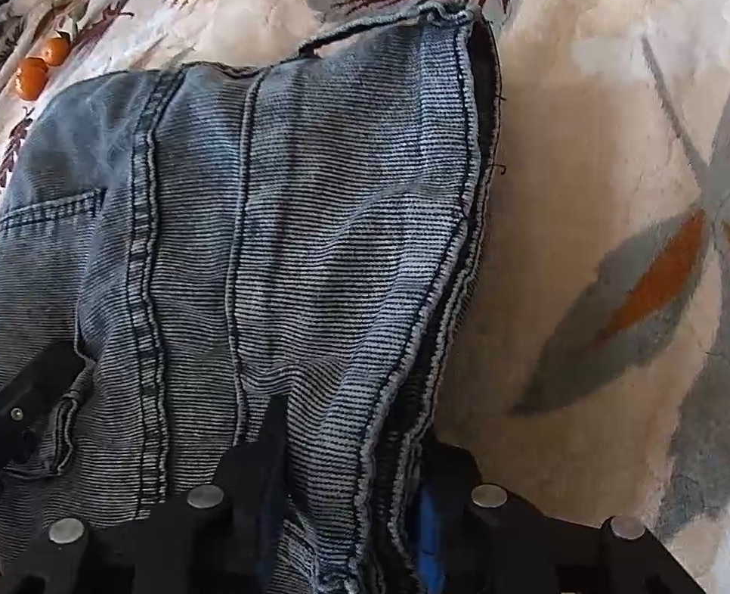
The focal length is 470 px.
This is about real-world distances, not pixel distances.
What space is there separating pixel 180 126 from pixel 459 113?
0.093 metres

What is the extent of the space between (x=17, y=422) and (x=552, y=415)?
0.178 metres

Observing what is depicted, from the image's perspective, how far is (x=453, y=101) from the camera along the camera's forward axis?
0.113 m

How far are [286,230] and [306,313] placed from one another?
0.024m

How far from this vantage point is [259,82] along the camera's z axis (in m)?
0.136

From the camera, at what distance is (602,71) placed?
13.3 cm

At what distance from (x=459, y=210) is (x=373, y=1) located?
0.500 feet

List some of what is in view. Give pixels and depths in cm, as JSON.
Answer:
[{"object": "jeans", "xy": [255, 206], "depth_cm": 12.9}]

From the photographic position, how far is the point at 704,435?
96mm

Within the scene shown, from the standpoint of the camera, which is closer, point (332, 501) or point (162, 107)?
point (332, 501)

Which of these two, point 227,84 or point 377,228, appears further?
point 227,84

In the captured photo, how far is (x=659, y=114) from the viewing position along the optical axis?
11.9cm

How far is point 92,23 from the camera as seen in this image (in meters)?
0.369

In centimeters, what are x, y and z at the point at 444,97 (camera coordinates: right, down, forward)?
(2.2, -5.3, 11.4)

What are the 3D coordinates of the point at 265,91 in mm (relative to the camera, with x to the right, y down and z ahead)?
(-30, -64, 132)

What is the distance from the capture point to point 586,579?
2.54 inches

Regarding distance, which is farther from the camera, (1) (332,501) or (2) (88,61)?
(2) (88,61)

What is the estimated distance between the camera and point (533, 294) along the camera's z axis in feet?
0.416
